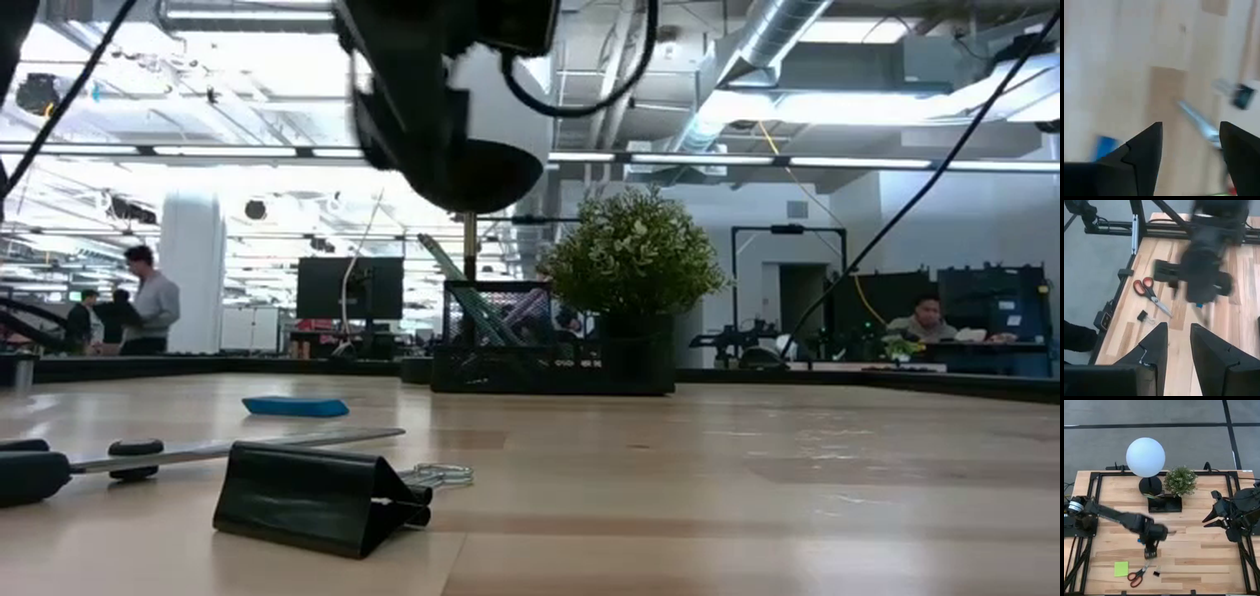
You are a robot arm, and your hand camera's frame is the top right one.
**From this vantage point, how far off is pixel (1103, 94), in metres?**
0.203

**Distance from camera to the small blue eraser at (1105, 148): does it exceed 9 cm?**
Yes

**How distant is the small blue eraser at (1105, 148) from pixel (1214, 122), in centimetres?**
14.6

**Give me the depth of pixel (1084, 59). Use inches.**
7.6

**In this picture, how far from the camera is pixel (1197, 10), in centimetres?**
21.1

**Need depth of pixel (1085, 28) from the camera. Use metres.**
0.187

